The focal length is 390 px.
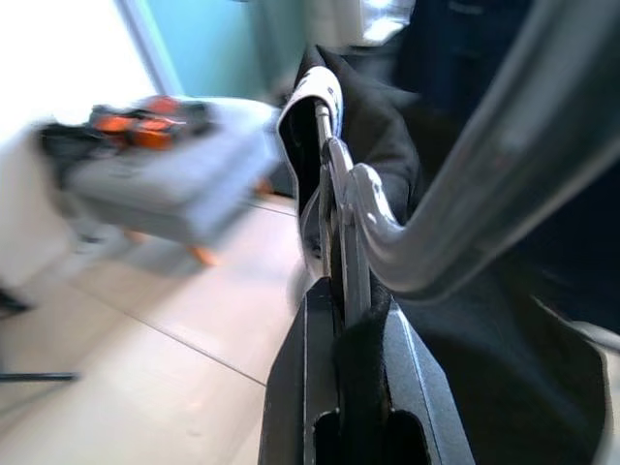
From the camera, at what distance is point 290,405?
65 millimetres

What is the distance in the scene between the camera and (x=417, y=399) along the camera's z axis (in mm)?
64

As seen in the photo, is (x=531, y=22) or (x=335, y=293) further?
(x=335, y=293)

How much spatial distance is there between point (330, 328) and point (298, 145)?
0.097 meters

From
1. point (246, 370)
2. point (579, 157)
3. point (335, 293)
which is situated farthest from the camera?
point (246, 370)

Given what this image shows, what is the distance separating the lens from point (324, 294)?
0.286 feet

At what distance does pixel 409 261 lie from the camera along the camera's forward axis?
0.066m

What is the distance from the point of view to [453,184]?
0.058 meters

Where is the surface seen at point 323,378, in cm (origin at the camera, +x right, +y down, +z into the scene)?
(0.2, 2.6, 6.7)

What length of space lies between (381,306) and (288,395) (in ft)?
0.081

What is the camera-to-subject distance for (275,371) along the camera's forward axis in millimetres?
73

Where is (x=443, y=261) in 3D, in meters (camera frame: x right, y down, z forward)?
(0.021, 0.005, 0.061)

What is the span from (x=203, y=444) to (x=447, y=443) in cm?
92.4

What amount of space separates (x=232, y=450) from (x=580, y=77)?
3.060ft

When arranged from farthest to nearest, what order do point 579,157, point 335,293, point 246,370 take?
point 246,370 → point 335,293 → point 579,157

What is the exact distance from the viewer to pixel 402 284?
0.067 m

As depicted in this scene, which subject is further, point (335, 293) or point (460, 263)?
point (335, 293)

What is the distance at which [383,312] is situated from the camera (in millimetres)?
75

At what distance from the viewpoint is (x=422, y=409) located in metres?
0.063

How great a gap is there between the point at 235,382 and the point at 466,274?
3.127 ft

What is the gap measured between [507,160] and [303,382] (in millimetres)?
48

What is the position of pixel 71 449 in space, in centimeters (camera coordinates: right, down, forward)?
(-52.9, 49.2, 86.3)
